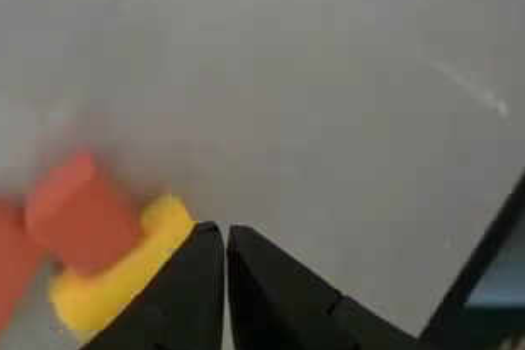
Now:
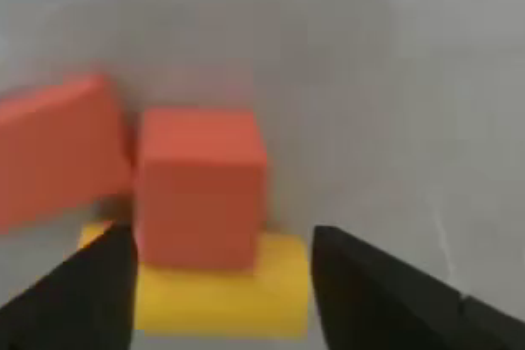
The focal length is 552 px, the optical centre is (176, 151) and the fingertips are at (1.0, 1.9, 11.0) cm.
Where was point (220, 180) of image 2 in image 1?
[78, 200]
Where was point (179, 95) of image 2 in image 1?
[40, 171]
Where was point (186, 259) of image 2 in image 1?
[98, 261]
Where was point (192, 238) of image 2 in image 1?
[95, 240]
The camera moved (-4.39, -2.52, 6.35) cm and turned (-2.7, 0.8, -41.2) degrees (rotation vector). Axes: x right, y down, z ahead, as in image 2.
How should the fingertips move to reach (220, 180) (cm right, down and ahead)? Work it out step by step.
In image 1: (78, 200)
Lens distortion: small
Corrected for the turn = (78, 200) rotated by (2.7, -0.8, 41.2) degrees = (72, 97)
Parallax in x = 72 - 220 = -148 px
Pixels from centre = 72 - 176 = -104 px
Depth = (focal length * move right - pixels from centre * move ahead) / parallax = (552 * (-4.39) - (-104) * 6.35) / (-148) = (-2423.28 - (-660.4)) / (-148) = -1762.88 / (-148) = 11.9 cm
Right of the camera = (x - centre x) * depth / focal length = (220 - 176) * 11.9 / 552 = 0.9 cm
Down from the camera = (y - centre y) * depth / focal length = (180 - 151) * 11.9 / 552 = 0.6 cm
Offset = (right, down, depth) - fingertips = (0.9, 0.6, 11.9) - (1.0, 1.9, 11.0) = (-0.1, -1.3, 0.9) cm
Would the fingertips close on that exact spot? maybe
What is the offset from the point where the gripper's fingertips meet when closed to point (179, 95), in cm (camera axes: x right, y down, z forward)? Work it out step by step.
In image 1: (40, 171)
Lens distortion: small
Corrected for the turn = (40, 171) rotated by (2.7, -0.8, 41.2) degrees = (62, 49)
Parallax in x = 62 - 179 = -117 px
Pixels from centre = 62 - 176 = -114 px
Depth = (focal length * move right - pixels from centre * move ahead) / parallax = (552 * (-4.39) - (-114) * 6.35) / (-117) = (-2423.28 - (-723.9)) / (-117) = -1699.38 / (-117) = 14.5 cm
Right of the camera = (x - centre x) * depth / focal length = (179 - 176) * 14.5 / 552 = 0.1 cm
Down from the camera = (y - centre y) * depth / focal length = (95 - 151) * 14.5 / 552 = -1.5 cm
Offset = (right, down, depth) - fingertips = (0.1, -1.5, 14.5) - (1.0, 1.9, 11.0) = (-0.9, -3.4, 3.5) cm
Would the fingertips close on that exact spot? no
